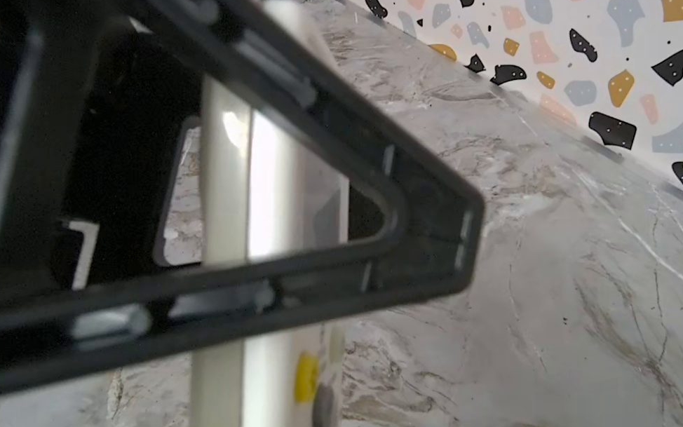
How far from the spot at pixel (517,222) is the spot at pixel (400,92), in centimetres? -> 23.3
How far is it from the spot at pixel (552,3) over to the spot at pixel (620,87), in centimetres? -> 12.1
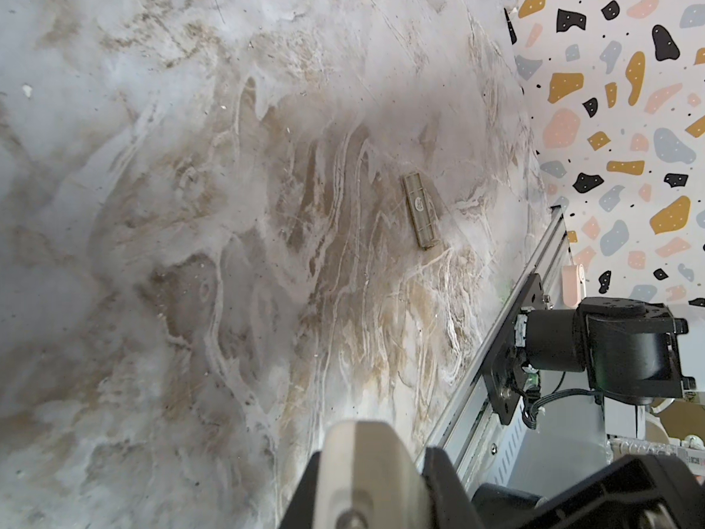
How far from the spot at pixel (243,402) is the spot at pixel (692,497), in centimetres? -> 17.3
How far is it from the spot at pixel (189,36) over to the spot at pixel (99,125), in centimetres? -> 6.2
